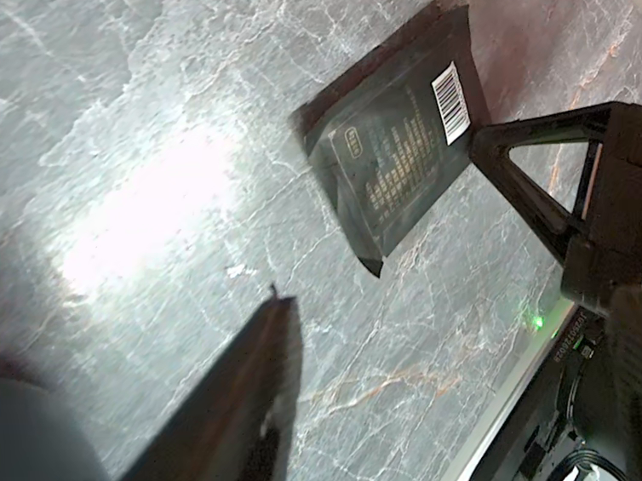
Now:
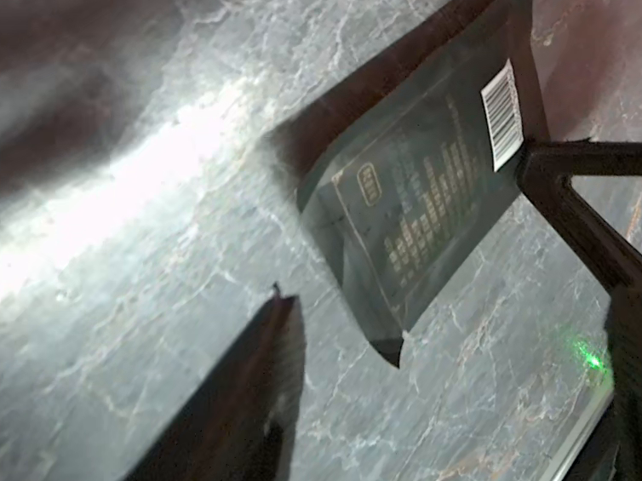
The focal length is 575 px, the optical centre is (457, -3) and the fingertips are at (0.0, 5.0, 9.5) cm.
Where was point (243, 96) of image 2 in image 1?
[216, 28]
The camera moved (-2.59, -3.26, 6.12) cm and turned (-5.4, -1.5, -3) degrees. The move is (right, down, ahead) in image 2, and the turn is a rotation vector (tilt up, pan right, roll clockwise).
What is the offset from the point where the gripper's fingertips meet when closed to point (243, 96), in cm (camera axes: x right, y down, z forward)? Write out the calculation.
In image 1: (216, 28)
Lens distortion: small
With the camera's turn undone = (216, 28) rotated by (5.4, 1.5, 3) degrees = (234, -38)
Shift in y = -38 − 96 = -134 px
Pixels from centre = -38 − (-3) = -35 px
Depth = (focal length × move down − pixels from centre × move ahead) / shift = (575 × (-3.26) − (-35) × 6.12) / (-134) = (-1874.5 − (-214.2)) / (-134) = -1660.3 / (-134) = 12.4 cm
Right of the camera = (x − centre x) × depth / focal length = (243 − 457) × 12.4 / 575 = -4.6 cm
Down from the camera = (y − centre y) × depth / focal length = (96 − (-3)) × 12.4 / 575 = 2.1 cm
From the fingertips = (right, down, depth) − fingertips = (-4.6, 2.1, 12.4) − (0.0, 5.0, 9.5) = (-4.6, -2.9, 2.9) cm
Between the fingers? no
